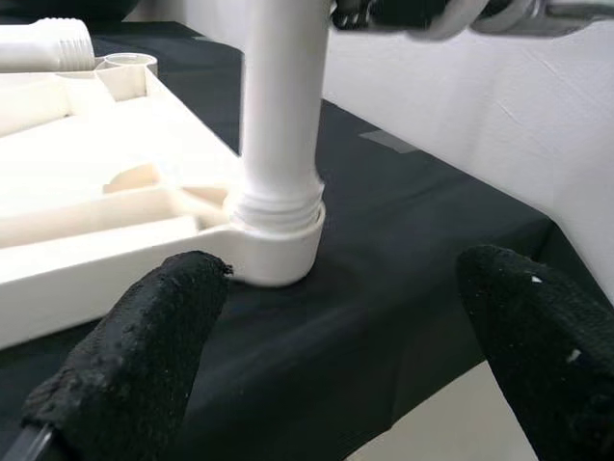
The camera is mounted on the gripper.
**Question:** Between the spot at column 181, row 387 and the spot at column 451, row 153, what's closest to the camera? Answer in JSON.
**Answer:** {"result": "spot at column 181, row 387"}

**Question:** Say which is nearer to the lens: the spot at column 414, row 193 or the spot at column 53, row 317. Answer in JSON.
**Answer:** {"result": "spot at column 53, row 317"}

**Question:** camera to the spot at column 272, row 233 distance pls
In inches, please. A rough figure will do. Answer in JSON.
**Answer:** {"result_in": 9}

